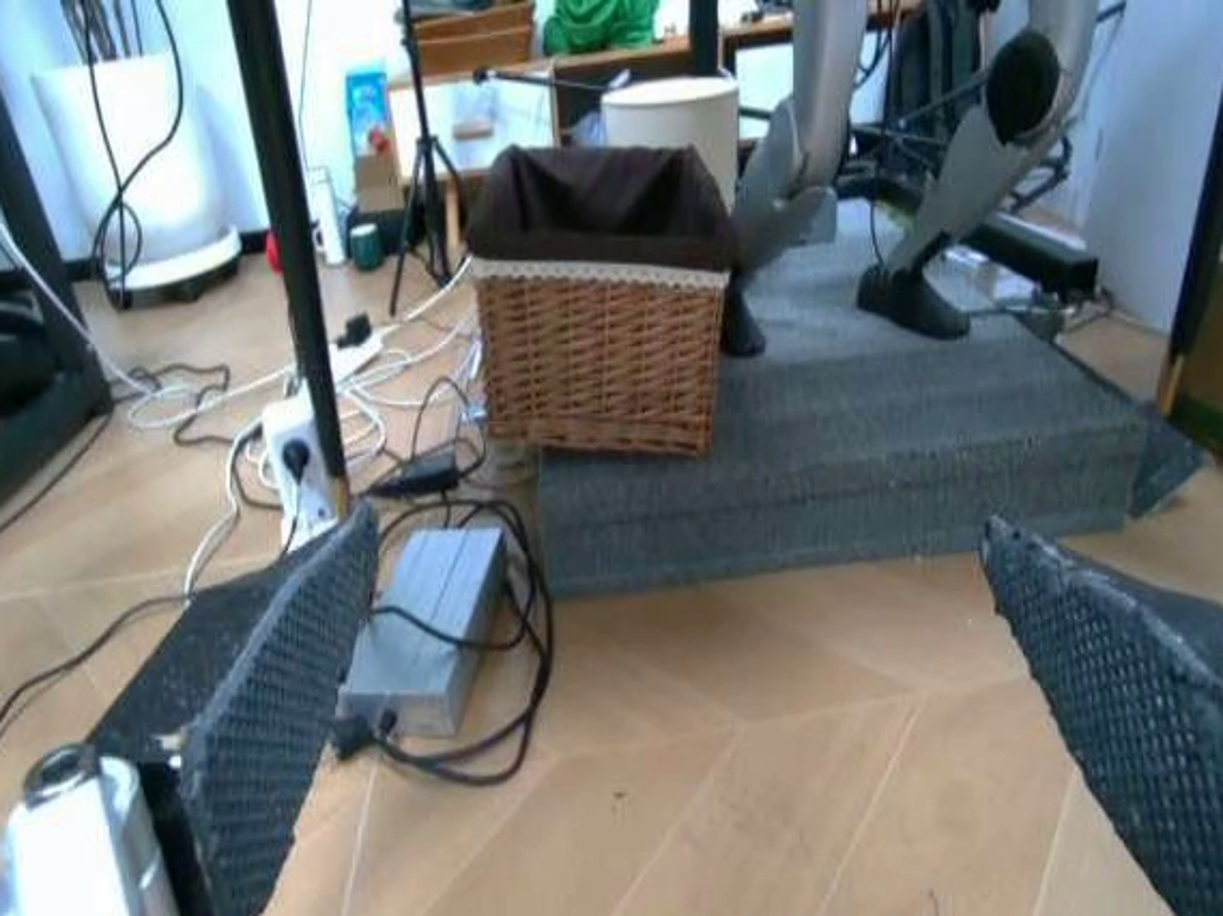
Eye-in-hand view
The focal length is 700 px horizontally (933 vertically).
Where along the depth axis is the wicker basket seen at (x=602, y=353), counting from the camera?
A: 86 cm B: 54 cm
A: 86 cm
how long the wicker basket seen at (x=602, y=353) in real life
A: 10 cm B: 28 cm C: 48 cm D: 17 cm
B: 28 cm
